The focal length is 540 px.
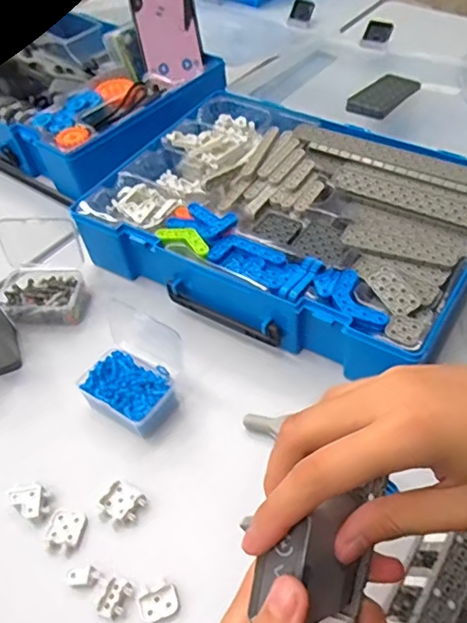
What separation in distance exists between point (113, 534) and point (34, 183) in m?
0.456

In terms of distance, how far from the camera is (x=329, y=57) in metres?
0.828

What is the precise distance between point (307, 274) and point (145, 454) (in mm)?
201

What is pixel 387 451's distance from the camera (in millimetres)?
194

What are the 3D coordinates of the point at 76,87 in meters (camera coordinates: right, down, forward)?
(-0.194, -0.276, 0.717)

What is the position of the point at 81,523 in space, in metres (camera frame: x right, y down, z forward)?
(-0.113, 0.158, 0.398)

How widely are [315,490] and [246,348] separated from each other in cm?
29.4

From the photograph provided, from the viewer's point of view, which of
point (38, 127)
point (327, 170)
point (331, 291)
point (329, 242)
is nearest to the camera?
point (331, 291)

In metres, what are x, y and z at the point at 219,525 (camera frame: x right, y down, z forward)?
(-0.011, 0.158, 0.389)

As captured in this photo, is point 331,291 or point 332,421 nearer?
point 332,421

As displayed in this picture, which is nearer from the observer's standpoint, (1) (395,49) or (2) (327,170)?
(2) (327,170)

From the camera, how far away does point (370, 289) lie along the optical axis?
0.446m

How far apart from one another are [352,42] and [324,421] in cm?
74.1

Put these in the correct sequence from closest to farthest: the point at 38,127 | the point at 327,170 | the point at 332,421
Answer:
the point at 332,421, the point at 327,170, the point at 38,127

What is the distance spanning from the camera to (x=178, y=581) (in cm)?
36.3

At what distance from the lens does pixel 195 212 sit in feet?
1.698

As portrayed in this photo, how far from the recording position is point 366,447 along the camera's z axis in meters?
0.196

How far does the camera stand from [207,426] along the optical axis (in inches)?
17.58

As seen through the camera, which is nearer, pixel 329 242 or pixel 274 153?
pixel 329 242

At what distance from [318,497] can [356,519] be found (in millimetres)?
37

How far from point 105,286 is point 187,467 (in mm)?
224

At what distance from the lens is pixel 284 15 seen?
92.6cm

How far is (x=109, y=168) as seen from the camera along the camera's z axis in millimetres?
616
